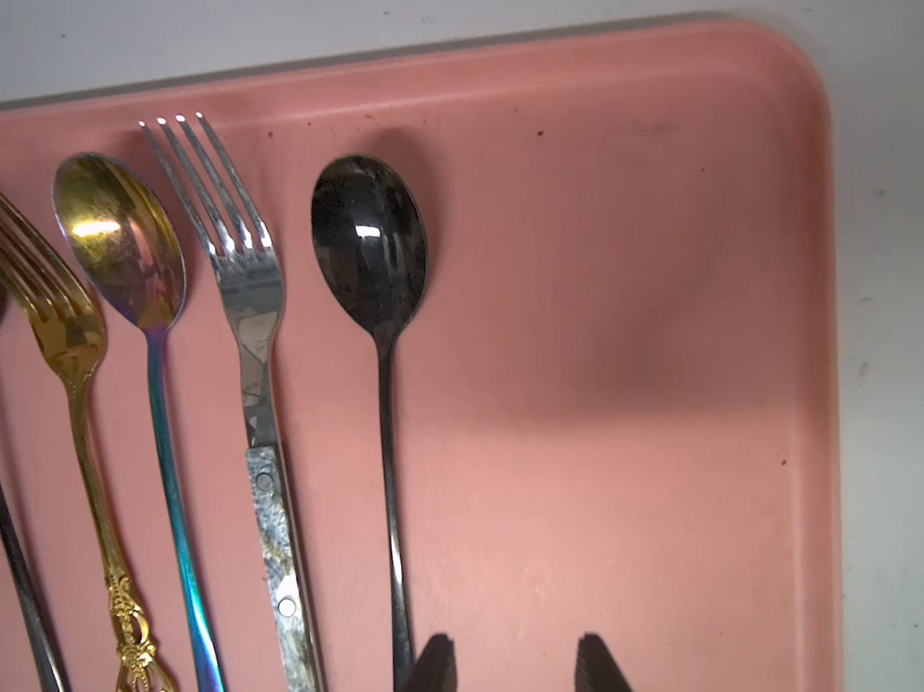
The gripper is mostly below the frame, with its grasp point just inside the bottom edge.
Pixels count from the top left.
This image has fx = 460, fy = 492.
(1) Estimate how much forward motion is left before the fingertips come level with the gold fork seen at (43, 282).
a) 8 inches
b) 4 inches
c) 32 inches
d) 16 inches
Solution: b) 4 inches
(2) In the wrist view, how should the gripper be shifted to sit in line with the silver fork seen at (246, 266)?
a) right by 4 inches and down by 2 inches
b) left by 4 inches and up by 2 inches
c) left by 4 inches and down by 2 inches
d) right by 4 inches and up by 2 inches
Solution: b) left by 4 inches and up by 2 inches
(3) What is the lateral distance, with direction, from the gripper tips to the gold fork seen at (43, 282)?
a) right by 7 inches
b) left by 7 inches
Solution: b) left by 7 inches
